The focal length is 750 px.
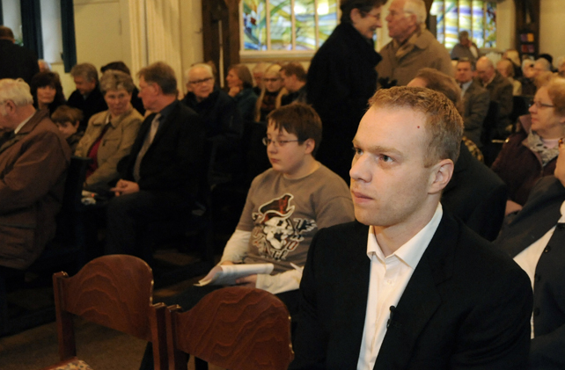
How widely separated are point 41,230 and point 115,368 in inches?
36.5

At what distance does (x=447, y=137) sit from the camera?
4.92 ft

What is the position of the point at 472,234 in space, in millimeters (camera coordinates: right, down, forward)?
(400, 104, 1553)

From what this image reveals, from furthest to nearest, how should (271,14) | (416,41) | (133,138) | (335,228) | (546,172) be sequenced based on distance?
1. (271,14)
2. (133,138)
3. (416,41)
4. (546,172)
5. (335,228)

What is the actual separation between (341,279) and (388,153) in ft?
0.99

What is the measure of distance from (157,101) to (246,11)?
5569mm

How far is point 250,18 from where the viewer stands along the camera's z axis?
10115 millimetres

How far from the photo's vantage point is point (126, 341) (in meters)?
3.95

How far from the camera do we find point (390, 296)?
1.55 metres

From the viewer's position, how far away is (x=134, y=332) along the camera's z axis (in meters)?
2.30

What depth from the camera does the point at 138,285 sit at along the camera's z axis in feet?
7.48

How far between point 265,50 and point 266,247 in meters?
7.76

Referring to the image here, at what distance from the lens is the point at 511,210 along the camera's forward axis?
3377 mm

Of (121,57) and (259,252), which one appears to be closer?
(259,252)

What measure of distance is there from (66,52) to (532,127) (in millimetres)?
7555

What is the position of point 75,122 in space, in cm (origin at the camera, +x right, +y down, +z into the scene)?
(-159, -48, 592)

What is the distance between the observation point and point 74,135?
603 cm

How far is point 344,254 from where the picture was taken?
63.8 inches

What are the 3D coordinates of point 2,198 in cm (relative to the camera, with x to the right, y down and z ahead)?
(-142, 7, 390)

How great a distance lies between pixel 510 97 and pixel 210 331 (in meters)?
7.55

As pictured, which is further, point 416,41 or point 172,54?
point 172,54

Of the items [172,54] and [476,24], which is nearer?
[172,54]

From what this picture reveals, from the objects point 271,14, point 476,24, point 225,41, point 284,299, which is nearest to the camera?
point 284,299
